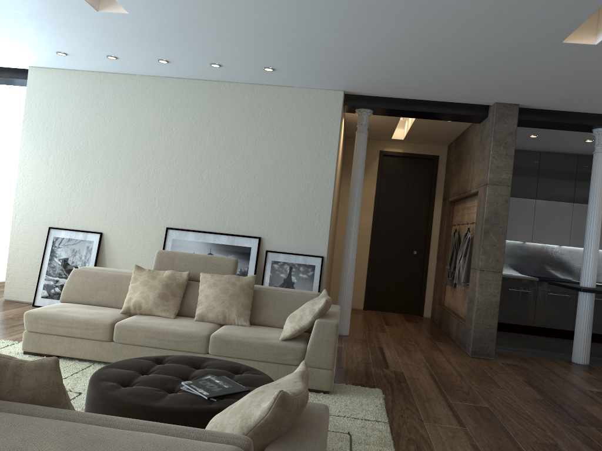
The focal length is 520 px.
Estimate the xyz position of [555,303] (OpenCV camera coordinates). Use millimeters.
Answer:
(3996, 1221, 8174)

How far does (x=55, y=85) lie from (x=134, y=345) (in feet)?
13.3

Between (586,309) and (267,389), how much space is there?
19.0 feet

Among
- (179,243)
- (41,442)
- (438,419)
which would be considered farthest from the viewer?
(179,243)

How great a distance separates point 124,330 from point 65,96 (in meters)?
3.80

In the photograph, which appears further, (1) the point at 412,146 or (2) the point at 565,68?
(1) the point at 412,146

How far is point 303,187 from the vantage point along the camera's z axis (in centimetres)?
629

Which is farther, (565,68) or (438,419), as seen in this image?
(565,68)

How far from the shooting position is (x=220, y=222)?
6.38 metres

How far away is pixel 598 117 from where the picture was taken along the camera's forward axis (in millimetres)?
6275

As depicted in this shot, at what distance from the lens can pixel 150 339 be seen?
415cm

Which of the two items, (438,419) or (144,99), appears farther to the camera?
(144,99)

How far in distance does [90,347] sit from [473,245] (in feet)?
14.8

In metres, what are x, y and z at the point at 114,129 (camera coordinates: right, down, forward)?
(-2.33, -1.20, 6.52)

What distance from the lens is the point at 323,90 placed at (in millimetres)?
6293

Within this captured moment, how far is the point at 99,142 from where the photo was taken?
654 centimetres

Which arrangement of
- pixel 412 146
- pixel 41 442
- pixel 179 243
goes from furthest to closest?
pixel 412 146 → pixel 179 243 → pixel 41 442

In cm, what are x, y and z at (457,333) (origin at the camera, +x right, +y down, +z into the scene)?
(205, 142, 683)

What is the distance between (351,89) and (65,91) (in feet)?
11.8

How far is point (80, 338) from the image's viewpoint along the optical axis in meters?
4.22

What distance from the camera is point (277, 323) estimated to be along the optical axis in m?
4.59

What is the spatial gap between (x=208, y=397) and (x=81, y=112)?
5107 mm

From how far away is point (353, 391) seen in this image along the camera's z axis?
4.18m
